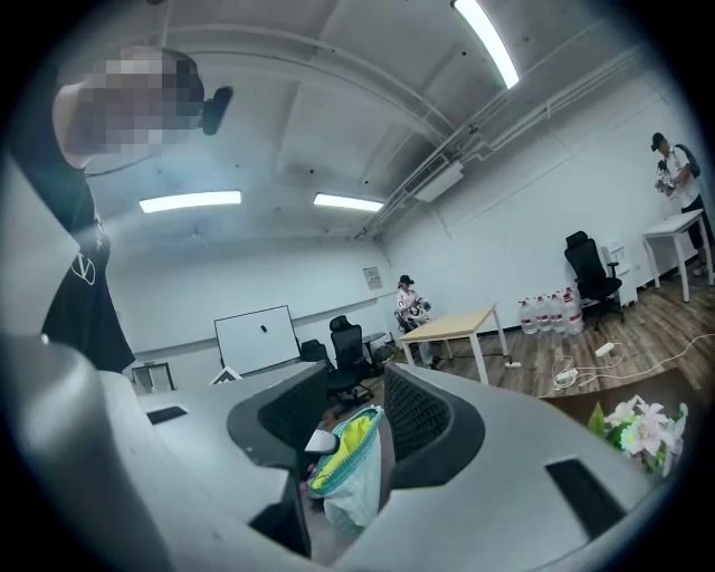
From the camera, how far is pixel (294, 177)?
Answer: Approx. 2.373 meters
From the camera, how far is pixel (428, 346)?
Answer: Approx. 2.505 meters
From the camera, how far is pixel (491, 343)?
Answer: Approx. 2.315 meters
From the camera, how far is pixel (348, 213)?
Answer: Approx. 3.749 meters
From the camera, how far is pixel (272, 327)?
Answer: Approx. 2.620 meters
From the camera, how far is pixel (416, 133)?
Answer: Approx. 2.150 meters
